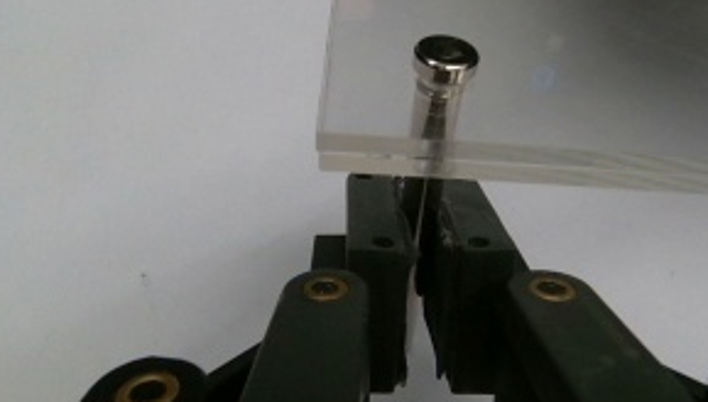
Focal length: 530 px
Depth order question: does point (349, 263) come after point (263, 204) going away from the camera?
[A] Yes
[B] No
[B]
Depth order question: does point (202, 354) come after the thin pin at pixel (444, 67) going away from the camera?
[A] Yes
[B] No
[A]
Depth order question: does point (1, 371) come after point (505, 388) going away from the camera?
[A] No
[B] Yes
[B]
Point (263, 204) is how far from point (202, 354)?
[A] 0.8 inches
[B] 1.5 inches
[B]
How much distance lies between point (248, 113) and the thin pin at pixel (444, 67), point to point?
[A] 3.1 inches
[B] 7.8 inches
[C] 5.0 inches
[A]
